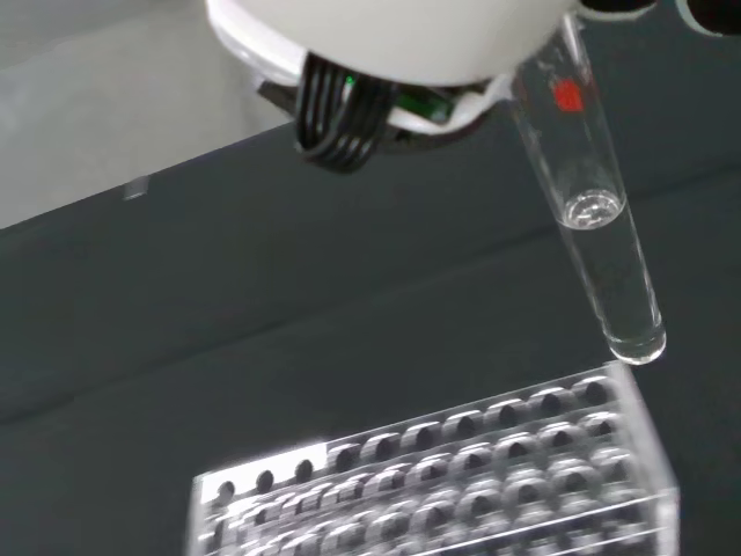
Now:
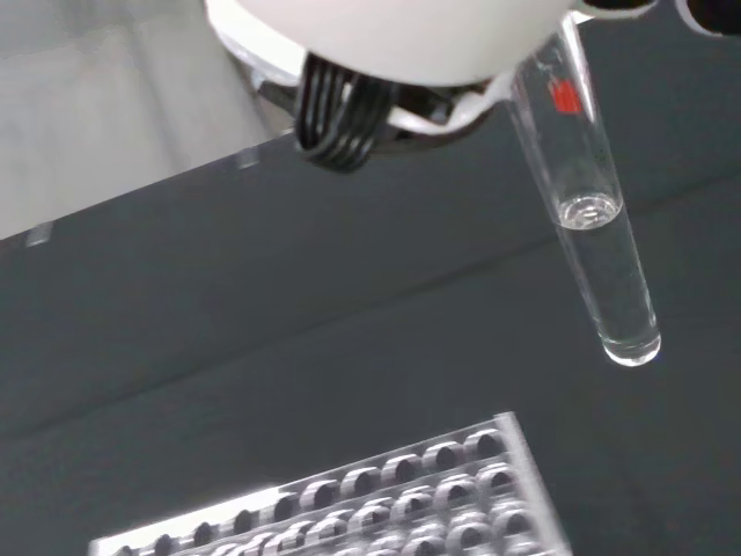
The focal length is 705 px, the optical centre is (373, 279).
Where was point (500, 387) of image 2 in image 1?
[594, 341]
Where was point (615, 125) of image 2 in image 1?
[710, 78]
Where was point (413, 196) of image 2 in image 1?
[496, 151]
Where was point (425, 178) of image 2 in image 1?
[508, 134]
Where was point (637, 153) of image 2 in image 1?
[735, 107]
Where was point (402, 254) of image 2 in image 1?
[486, 209]
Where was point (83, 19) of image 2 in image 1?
out of view
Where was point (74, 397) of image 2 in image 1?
[164, 344]
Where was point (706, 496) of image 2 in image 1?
out of view
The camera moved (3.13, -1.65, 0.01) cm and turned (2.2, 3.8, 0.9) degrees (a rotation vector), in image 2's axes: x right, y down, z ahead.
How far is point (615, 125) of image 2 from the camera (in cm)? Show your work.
In image 1: (710, 78)
Lens distortion: small
With the camera's turn undone = (710, 78) rotated by (-2.2, -3.8, -0.9) degrees = (648, 108)
Parallax in x = 648 - 615 = 33 px
Pixels from centre = 648 - 373 = 275 px
Depth = (focal length × move right - pixels from centre × move ahead) / parallax = (705 × 3.13 - 275 × 0.01) / 33 = (2206.65 - 2.75) / 33 = 2203.9 / 33 = 66.8 cm
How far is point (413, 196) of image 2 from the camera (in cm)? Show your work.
In image 1: (496, 151)
Lens distortion: small
With the camera's turn undone = (496, 151) rotated by (-2.2, -3.8, -0.9) degrees = (446, 178)
Parallax in x = 446 - 413 = 33 px
Pixels from centre = 446 - 373 = 73 px
Depth = (focal length × move right - pixels from centre × move ahead) / parallax = (705 × 3.13 - 73 × 0.01) / 33 = (2206.65 - 0.73) / 33 = 2205.92 / 33 = 66.8 cm
